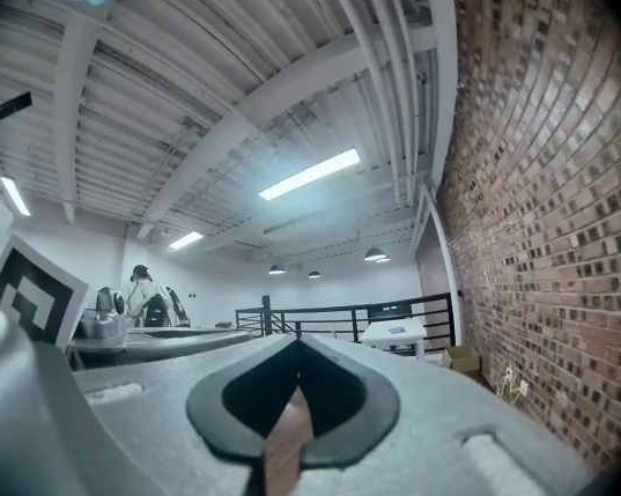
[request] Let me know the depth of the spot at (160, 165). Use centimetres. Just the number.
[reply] 179.4
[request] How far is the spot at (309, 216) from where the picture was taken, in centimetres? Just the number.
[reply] 351.4
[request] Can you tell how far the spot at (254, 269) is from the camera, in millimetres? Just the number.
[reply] 6201
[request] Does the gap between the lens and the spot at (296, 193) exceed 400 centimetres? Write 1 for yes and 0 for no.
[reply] 0
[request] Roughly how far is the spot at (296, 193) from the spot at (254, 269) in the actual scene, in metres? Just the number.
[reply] 4.007
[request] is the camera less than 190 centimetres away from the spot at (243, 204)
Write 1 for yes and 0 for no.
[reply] 0
